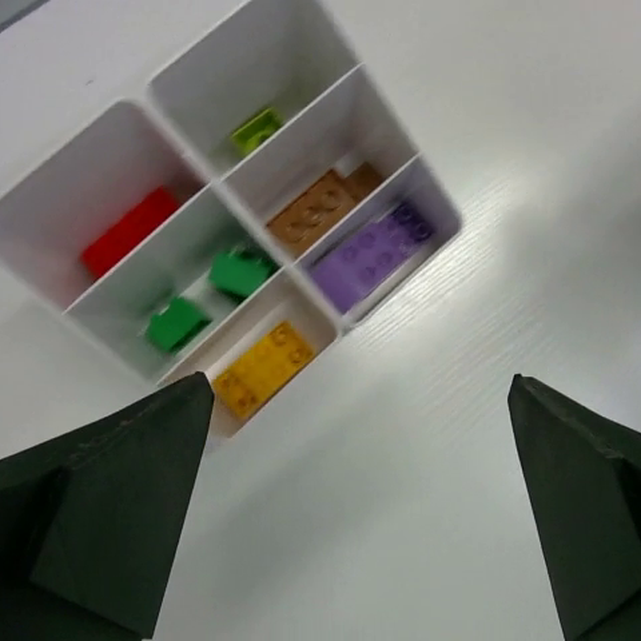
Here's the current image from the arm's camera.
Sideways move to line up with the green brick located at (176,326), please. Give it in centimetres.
left by 11.9
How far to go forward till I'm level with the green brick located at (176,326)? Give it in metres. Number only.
0.125
